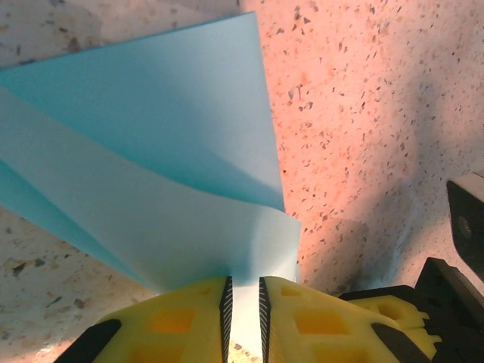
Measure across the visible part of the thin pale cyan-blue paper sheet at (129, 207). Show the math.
Physical size ≈ 7.1 cm
Edges: (41, 226), (279, 176)
Size in the image = √((279 − 41)² + (226 − 176)²) = 243 px
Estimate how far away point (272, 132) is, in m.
0.10
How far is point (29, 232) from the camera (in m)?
0.07
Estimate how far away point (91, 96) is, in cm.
6.4
